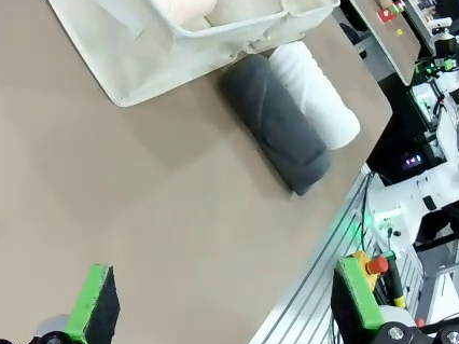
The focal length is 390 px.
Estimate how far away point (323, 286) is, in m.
0.804
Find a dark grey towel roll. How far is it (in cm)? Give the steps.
Location: (290, 143)
Opposite edges: (236, 64), (317, 180)
Apparent size = sqrt((317 - 236)**2 + (180 - 64)**2) = 141 px
Physical size ~ 20.5 cm
Distance from the camera = focal length * physical size / apparent size = 390 * 20.5 / 141 = 56.7 cm
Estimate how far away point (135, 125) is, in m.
0.453
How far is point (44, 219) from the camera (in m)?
0.338
